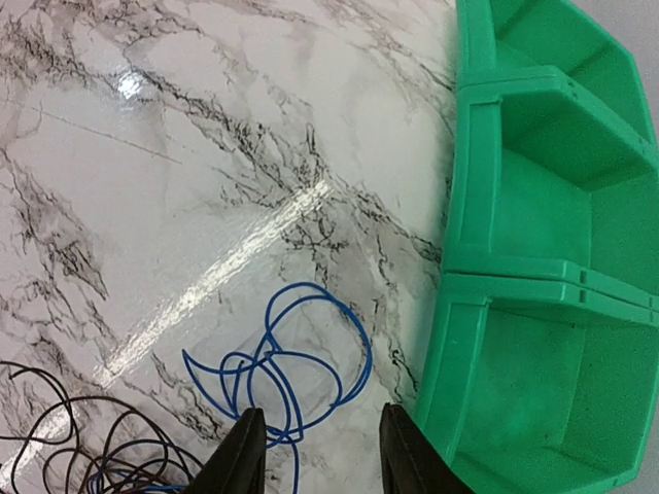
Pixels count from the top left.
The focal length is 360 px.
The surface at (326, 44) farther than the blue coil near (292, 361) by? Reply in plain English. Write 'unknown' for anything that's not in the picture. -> Relative to the camera, the surface at (326, 44) is deeper than the blue coil near (292, 361) by 3.7 cm.
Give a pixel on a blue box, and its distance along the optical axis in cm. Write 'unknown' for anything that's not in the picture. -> unknown
